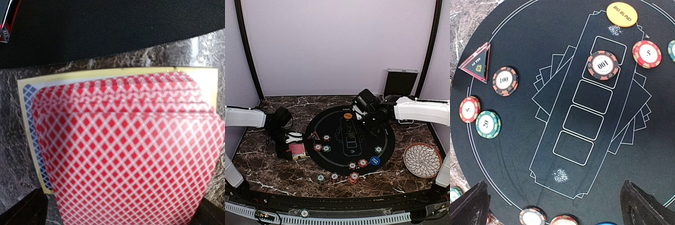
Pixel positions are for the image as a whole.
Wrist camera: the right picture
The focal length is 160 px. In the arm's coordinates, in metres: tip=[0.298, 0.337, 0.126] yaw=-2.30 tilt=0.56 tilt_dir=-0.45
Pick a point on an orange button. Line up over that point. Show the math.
Orange button: pixel (622, 14)
Where the gripper would land: (569, 160)
Gap right in the picture ≈ 0.087 m
Gap up in the picture ≈ 0.210 m
Picture right, in the arm's axes = (cos(yaw), sin(yaw)) = (cos(-2.30), sin(-2.30)) = (-0.666, -0.746)
Picture up, in the arm's axes = (-sin(yaw), cos(yaw)) = (0.746, -0.666)
Move = gap right · picture right + gap up · picture up = 0.087 · (-0.666, -0.746) + 0.210 · (0.746, -0.666) = (0.099, -0.205) m
New position = tip + move = (0.298, 0.337) + (0.099, -0.205) = (0.397, 0.132) m
Distance to move = √(0.099² + (-0.205)²) = 0.228 m
Lined up already (within 0.02 m)? 0.228 ≥ 0.02, so no
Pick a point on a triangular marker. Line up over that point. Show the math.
Triangular marker: pixel (478, 63)
Where the gripper would land: (569, 160)
Gap right in the picture ≈ -0.144 m
Gap up in the picture ≈ 0.145 m
Picture right, in the arm's axes = (cos(yaw), sin(yaw)) = (cos(-2.30), sin(-2.30)) = (-0.666, -0.746)
Picture up, in the arm's axes = (-sin(yaw), cos(yaw)) = (0.746, -0.666)
Move = gap right · picture right + gap up · picture up = -0.144 · (-0.666, -0.746) + 0.145 · (0.746, -0.666) = (0.204, 0.011) m
New position = tip + move = (0.298, 0.337) + (0.204, 0.011) = (0.502, 0.348) m
Distance to move = √(0.204² + 0.011²) = 0.204 m
Lined up already (within 0.02 m)? 0.204 ≥ 0.02, so no
